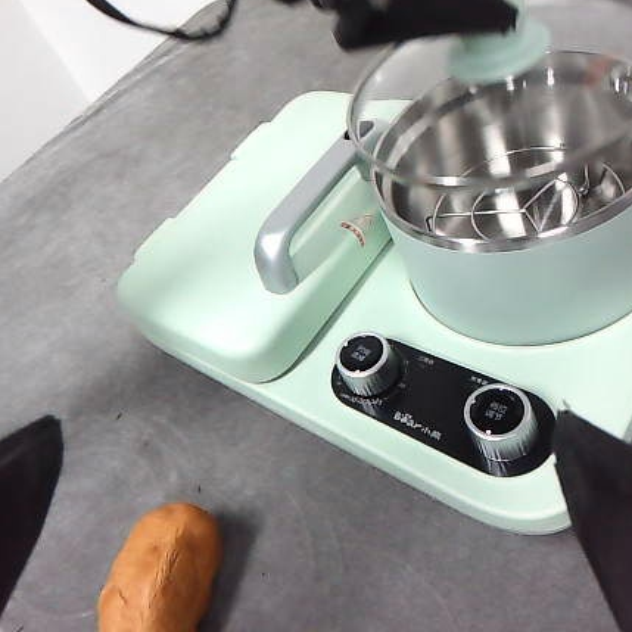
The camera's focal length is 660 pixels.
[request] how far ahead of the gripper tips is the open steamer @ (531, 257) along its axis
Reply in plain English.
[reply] Looking down the gripper's axis, the fingertips are behind the open steamer @ (531, 257) by 7.6in.
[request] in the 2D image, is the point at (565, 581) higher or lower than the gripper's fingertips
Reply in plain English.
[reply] The point at (565, 581) is lower in the 2D image.
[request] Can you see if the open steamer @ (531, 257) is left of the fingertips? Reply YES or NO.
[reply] NO
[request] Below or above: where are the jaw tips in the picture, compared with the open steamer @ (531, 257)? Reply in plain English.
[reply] In the picture, the jaw tips are below the open steamer @ (531, 257).
